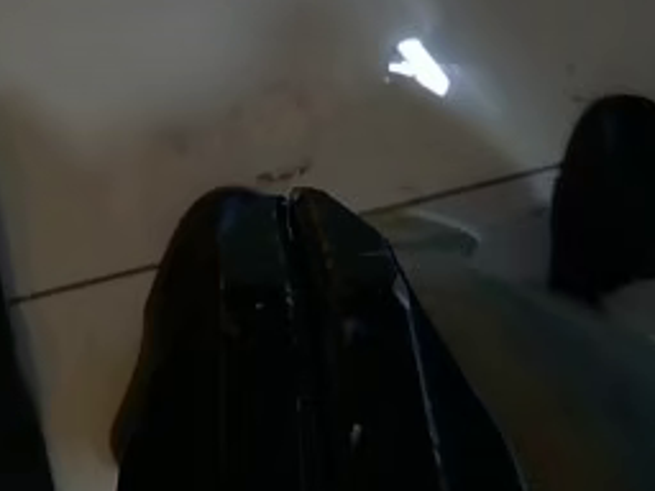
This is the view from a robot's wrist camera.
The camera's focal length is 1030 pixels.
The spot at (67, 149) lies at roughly 24.1 inches from the camera.
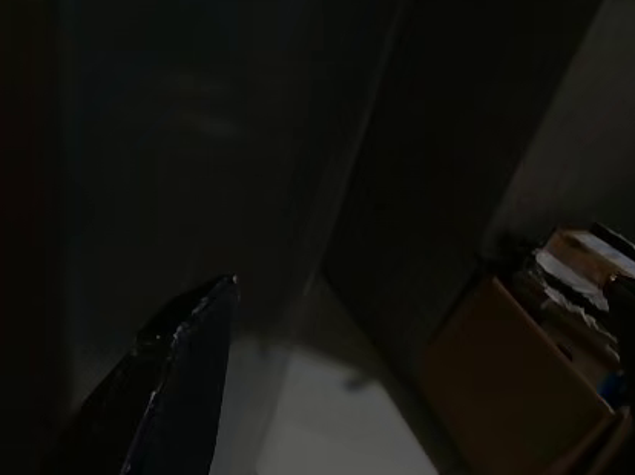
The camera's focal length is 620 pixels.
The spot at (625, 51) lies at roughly 29.1 inches from the camera.
